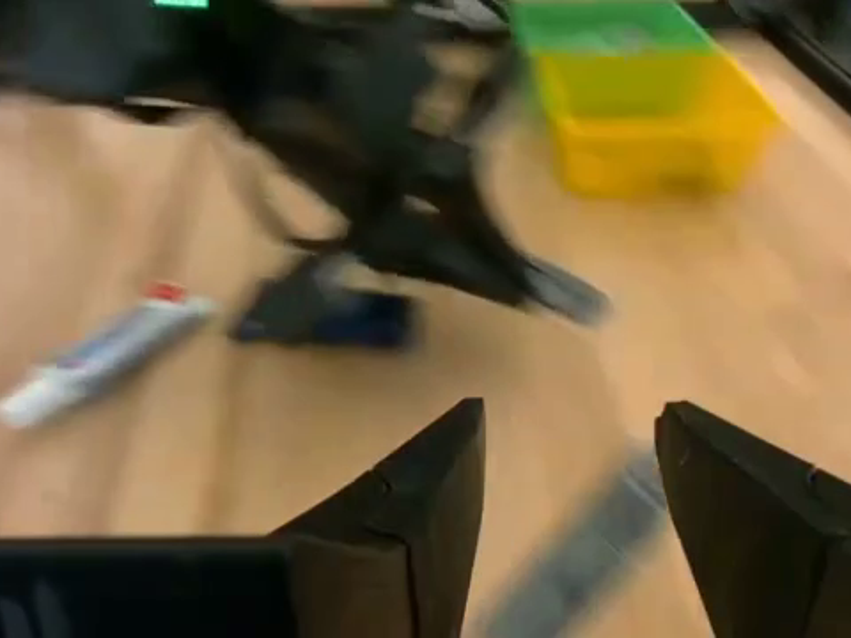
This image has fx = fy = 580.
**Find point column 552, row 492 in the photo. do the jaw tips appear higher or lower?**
higher

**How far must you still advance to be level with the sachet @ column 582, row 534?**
0.11 m

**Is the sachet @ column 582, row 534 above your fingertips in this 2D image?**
no

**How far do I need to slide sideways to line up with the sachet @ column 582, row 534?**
0.02 m right

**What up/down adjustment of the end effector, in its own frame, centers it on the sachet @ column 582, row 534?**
0.12 m down

